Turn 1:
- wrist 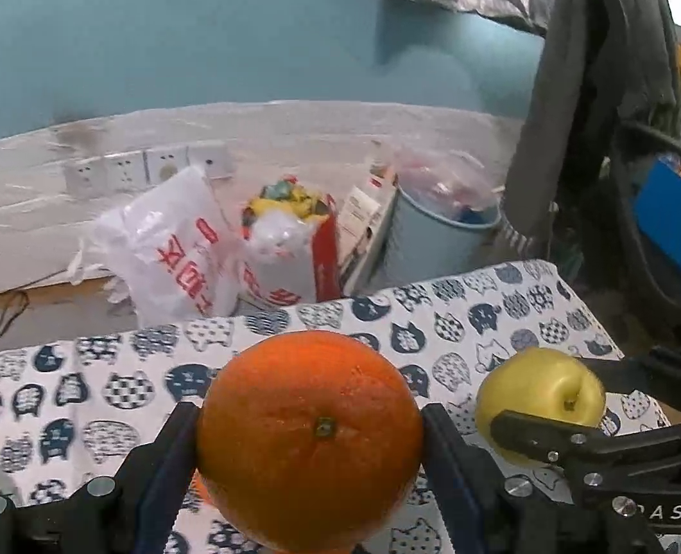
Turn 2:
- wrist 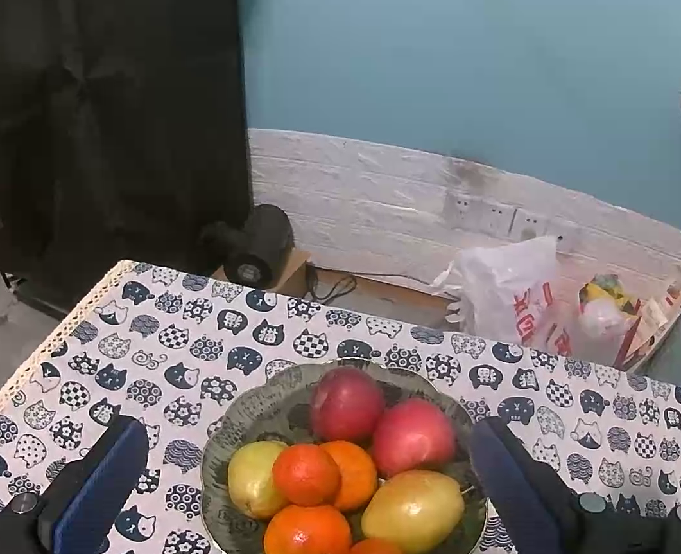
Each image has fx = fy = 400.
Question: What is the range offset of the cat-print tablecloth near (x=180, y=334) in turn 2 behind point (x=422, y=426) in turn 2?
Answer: Looks like 154 millimetres.

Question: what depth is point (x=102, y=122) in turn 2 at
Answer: 492 millimetres or so.

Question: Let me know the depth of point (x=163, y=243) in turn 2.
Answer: Roughly 721 millimetres.

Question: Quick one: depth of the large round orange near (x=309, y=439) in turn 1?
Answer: 86 millimetres from the camera.

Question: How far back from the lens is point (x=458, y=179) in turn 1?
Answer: Roughly 755 millimetres from the viewpoint.

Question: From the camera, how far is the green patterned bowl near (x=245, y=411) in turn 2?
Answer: I'd say 358 millimetres.

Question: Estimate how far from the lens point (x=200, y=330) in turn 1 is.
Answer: That's 321 millimetres.

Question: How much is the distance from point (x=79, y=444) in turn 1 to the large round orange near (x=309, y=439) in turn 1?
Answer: That's roughly 235 millimetres.

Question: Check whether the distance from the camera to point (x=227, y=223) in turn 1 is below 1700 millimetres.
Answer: Yep.

